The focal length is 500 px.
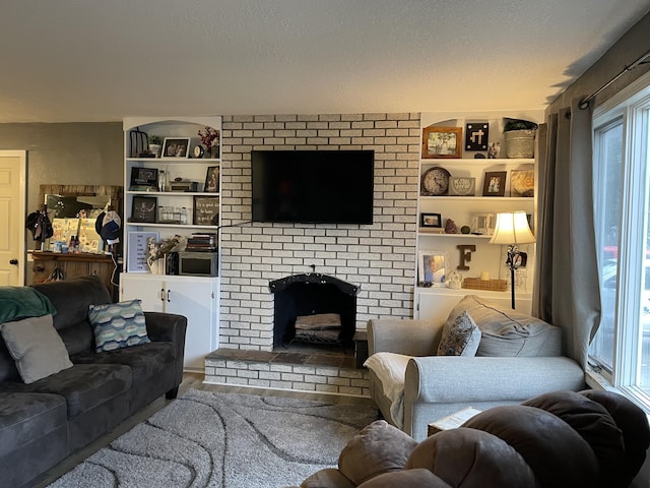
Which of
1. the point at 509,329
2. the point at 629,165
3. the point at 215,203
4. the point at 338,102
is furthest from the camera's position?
the point at 215,203

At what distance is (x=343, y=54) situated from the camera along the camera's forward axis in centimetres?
272

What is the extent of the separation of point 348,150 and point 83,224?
276cm

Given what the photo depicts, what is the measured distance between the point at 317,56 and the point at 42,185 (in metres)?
3.70

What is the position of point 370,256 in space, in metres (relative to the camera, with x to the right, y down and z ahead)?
(0.40, 0.11, 4.35)

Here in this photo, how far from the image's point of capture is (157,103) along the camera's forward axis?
4.01 meters

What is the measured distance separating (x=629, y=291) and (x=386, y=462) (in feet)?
6.38

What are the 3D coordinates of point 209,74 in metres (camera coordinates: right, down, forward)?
(-0.73, -1.08, 3.16)

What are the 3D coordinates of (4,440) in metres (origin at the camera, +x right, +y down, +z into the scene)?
(-1.44, 0.88, 2.23)

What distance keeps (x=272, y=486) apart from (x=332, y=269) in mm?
2156

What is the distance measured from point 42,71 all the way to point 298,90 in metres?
1.65

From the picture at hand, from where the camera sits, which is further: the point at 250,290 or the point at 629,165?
the point at 250,290

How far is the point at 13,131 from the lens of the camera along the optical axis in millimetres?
5109

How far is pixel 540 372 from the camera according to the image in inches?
107

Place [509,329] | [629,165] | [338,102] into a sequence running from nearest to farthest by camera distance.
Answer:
[629,165] < [509,329] < [338,102]

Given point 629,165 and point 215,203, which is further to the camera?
point 215,203

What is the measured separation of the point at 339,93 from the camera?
3.58 metres

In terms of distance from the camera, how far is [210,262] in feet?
14.8

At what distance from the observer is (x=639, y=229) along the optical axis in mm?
2441

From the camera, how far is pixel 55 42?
261cm

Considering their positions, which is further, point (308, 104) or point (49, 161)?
point (49, 161)

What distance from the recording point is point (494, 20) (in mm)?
2248

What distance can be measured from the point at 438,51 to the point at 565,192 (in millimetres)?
1146
